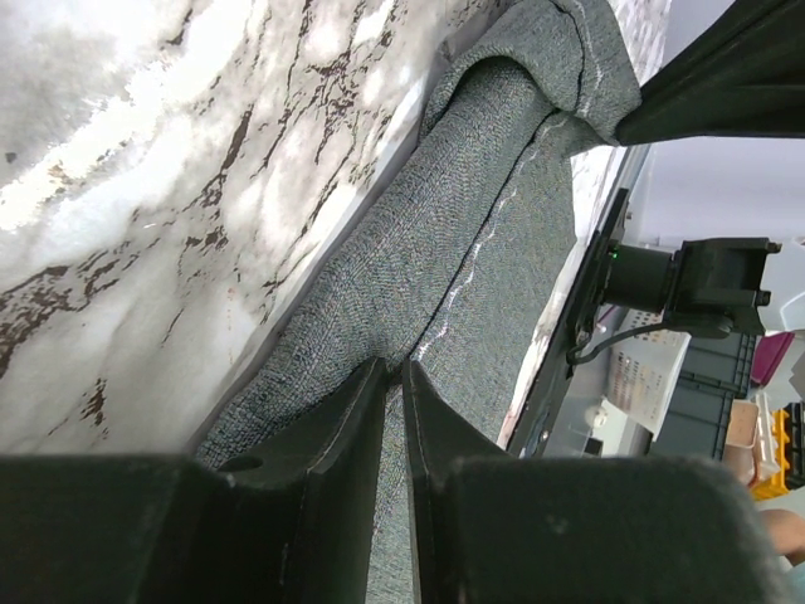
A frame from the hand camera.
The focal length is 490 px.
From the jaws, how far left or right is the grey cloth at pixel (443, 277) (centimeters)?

For the grey cloth at pixel (443, 277): 1.9 cm right.

